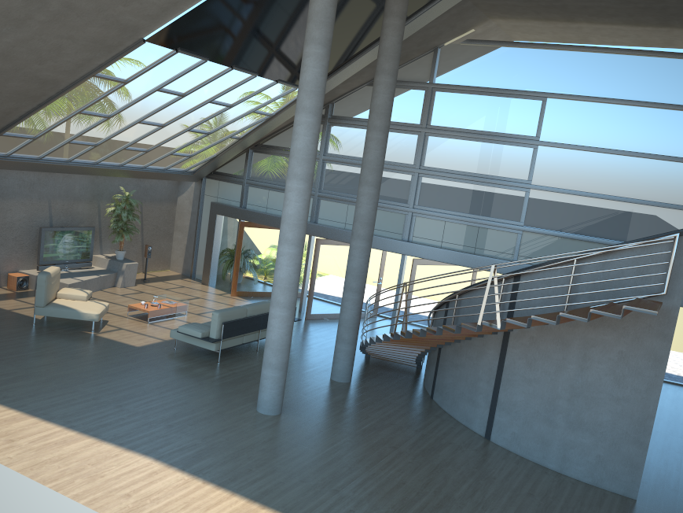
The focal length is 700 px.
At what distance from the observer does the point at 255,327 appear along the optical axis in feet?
43.3

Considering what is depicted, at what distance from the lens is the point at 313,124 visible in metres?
9.68

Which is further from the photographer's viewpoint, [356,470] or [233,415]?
[233,415]

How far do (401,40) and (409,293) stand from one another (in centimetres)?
577

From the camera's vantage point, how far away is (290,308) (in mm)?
10039

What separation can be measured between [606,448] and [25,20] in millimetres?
9696

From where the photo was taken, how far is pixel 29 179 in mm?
15643

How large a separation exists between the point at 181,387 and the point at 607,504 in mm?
6301

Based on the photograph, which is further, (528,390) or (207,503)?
(528,390)

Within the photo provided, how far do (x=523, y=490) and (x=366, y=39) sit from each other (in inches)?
344

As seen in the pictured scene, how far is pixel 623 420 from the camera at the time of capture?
30.2 ft

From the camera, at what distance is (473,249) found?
15186 mm

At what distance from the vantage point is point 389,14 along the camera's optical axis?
37.7 ft

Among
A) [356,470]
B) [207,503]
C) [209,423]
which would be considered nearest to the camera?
[207,503]

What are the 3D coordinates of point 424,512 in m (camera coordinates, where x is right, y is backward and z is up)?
(0.95, -7.95, -2.93)

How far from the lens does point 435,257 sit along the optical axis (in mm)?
15253

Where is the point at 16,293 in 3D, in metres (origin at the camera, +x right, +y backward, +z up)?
(-7.16, -15.15, -0.80)

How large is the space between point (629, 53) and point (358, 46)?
17.3 ft

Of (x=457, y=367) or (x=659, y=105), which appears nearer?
(x=457, y=367)

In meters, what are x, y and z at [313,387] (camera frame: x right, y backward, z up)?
(-0.48, -11.77, -2.22)

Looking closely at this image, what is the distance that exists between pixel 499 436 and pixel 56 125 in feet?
31.4

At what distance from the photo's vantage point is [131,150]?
50.9ft

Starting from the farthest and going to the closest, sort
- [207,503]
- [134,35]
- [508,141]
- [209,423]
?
[508,141], [134,35], [209,423], [207,503]
